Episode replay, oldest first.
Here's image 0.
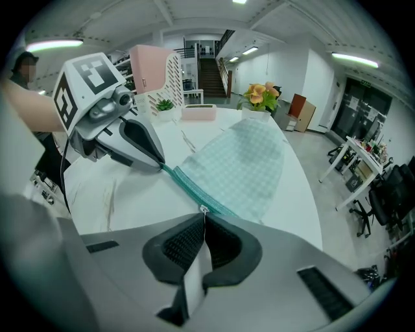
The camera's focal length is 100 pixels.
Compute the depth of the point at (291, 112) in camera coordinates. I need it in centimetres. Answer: 200 centimeters from the camera.
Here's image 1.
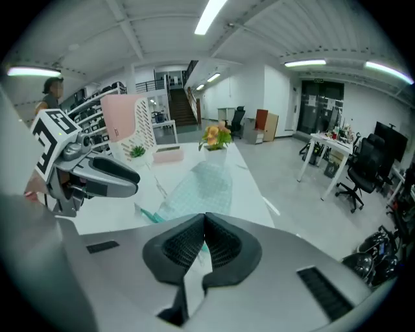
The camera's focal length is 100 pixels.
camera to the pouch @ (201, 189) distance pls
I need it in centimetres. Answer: That's 22 centimeters.
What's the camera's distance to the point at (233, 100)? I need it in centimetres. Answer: It's 351 centimeters away.
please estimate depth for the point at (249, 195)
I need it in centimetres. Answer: The depth is 23 centimeters.
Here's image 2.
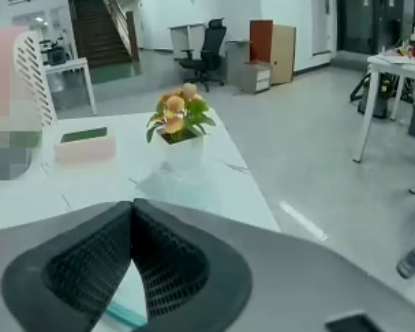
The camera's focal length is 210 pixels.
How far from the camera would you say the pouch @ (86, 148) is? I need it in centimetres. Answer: Roughly 39 centimeters from the viewpoint.
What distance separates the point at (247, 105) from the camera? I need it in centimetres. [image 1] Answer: 296 centimeters from the camera.
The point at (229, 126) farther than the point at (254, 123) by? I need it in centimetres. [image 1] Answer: The point at (229, 126) is farther by 49 centimeters.
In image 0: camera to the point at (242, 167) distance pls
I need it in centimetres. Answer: About 15 centimeters.
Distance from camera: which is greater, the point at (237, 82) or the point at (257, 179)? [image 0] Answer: Farther: the point at (237, 82)
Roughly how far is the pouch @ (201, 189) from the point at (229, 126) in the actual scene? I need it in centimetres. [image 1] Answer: Just about 344 centimeters.
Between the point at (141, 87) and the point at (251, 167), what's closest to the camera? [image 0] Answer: I'd say the point at (251, 167).
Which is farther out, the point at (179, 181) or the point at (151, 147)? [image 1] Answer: The point at (151, 147) is further away.
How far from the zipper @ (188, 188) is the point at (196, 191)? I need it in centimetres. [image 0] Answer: That's roughly 1 centimeter.
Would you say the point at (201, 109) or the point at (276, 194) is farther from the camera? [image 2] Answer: The point at (276, 194) is further away.
